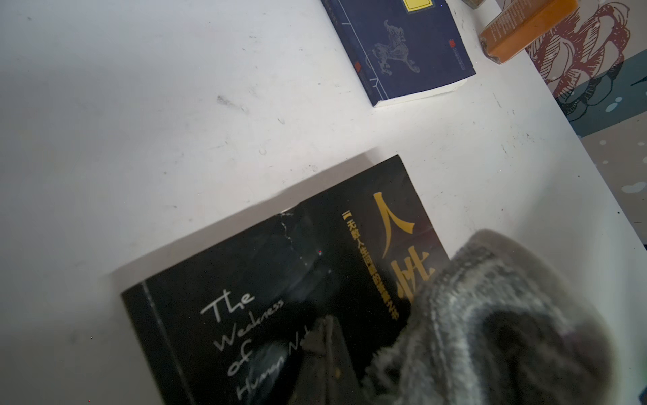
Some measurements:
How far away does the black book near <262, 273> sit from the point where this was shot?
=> The camera is 9.8 cm from the black book near <262, 273>.
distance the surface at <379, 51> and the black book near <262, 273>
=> Looks like 18.5 cm.
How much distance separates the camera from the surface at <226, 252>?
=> Estimated at 9.4 cm.
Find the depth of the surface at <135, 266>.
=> Its depth is about 8.7 cm.
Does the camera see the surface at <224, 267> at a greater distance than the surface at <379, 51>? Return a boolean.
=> False
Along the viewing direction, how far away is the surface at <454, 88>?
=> About 23.7 cm.
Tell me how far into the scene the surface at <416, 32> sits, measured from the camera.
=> Around 21.2 cm.
